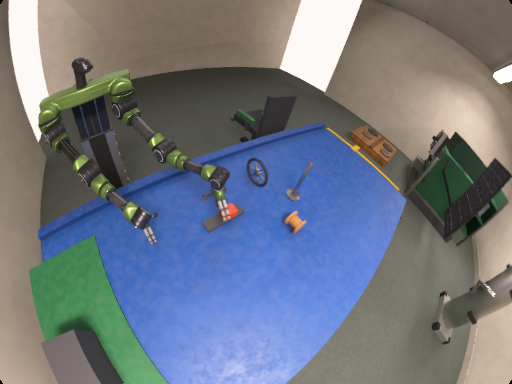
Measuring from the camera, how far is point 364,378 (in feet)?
3.577

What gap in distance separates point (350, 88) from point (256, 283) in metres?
7.068

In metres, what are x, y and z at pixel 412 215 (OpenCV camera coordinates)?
(3.196, 0.480, 2.973)

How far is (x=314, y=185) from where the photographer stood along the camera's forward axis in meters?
1.474

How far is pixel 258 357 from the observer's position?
64.9cm

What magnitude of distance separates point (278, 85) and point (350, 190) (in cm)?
542.9

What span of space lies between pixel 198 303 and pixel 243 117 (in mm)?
2173

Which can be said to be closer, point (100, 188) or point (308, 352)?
point (100, 188)

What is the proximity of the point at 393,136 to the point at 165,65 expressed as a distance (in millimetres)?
7768

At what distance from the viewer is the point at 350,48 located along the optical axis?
4745 millimetres

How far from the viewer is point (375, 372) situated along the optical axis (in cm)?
112.8

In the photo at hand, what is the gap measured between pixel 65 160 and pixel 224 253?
125.28 inches

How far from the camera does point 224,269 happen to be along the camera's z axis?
911 millimetres

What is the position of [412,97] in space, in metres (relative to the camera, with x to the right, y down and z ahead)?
(4.852, -2.930, 4.005)

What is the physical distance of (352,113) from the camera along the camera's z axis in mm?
5827

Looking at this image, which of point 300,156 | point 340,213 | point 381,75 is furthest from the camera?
point 381,75

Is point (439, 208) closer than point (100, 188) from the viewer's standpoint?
No

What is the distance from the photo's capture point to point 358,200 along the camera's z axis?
58.75 inches

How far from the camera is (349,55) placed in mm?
4918

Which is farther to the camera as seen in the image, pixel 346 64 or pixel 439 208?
pixel 346 64

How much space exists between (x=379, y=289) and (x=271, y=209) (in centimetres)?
194.6

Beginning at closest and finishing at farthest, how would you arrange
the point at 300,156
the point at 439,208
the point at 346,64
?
the point at 300,156 < the point at 439,208 < the point at 346,64

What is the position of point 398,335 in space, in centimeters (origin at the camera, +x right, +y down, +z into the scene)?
(179.0, 180.3, 143.4)
